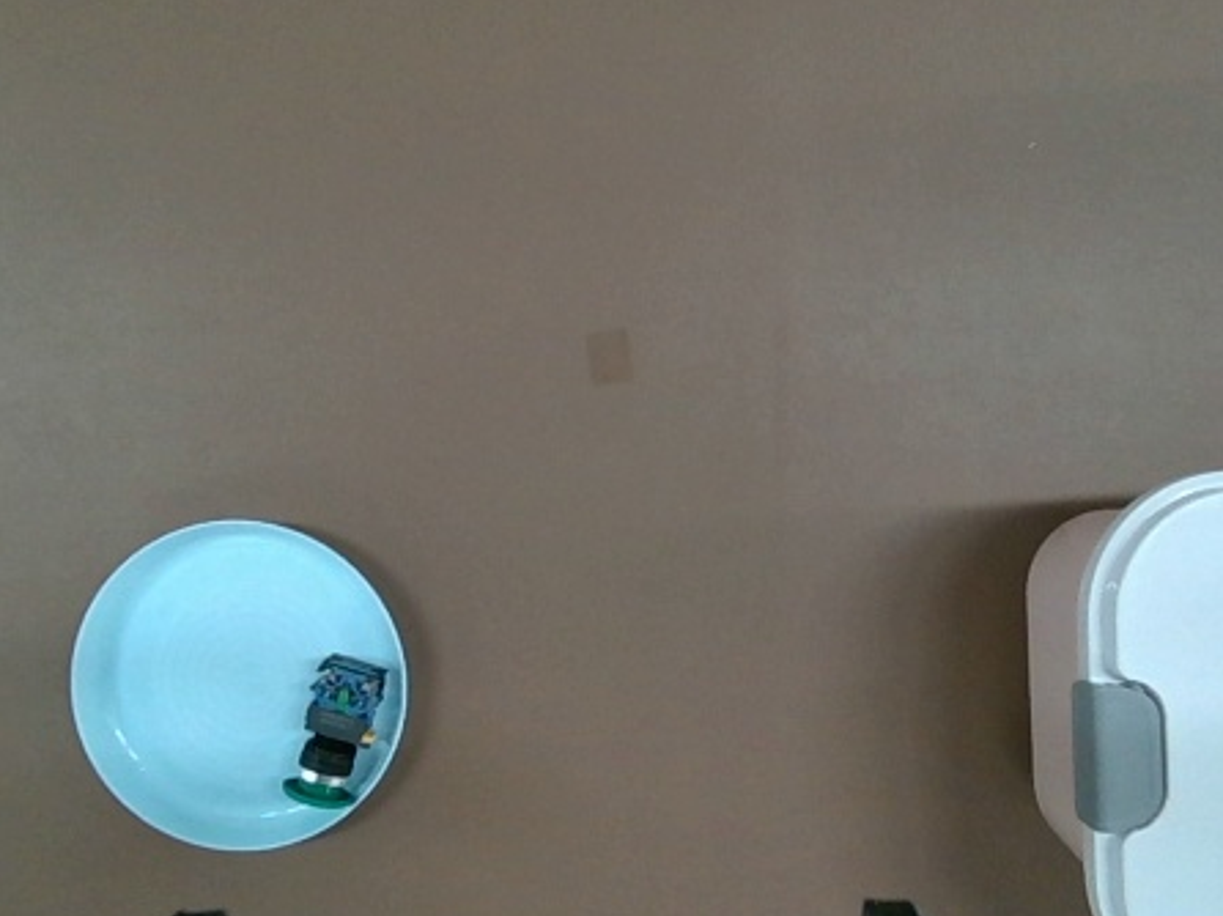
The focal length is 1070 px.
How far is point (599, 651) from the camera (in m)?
0.603
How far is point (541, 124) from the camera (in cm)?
58.5
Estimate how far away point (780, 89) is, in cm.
58.5
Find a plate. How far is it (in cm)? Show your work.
Location: (207, 634)
Opposite edges: (72, 685), (404, 685)
Apparent size = 404 - 72 = 332 px
Physical size ~ 18.4 cm
Depth = focal length * physical size / apparent size = 1070 * 18.4 / 332 = 59.3 cm
